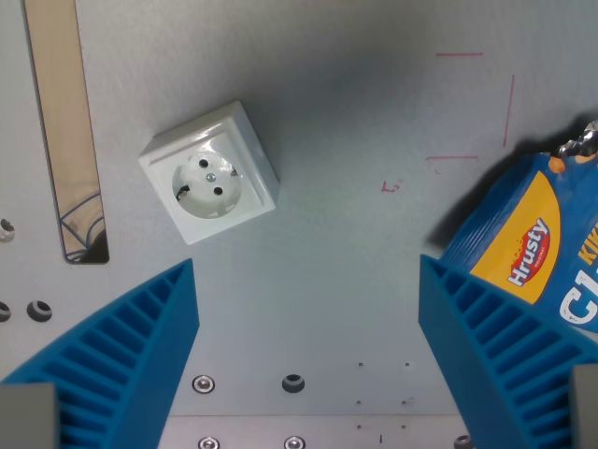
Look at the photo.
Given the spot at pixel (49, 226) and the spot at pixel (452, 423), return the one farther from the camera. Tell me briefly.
That's the spot at pixel (452, 423).
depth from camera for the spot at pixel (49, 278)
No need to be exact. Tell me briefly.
Somewhere near 16 inches.
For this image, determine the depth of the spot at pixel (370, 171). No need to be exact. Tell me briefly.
Estimated at 15 inches.
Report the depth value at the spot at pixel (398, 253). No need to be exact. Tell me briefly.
That's 16 inches.
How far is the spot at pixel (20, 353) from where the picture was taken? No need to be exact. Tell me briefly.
Looks like 17 inches.
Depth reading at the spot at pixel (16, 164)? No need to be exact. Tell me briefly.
15 inches.
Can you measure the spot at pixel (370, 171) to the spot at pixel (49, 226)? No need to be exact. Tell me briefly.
9 inches or so.
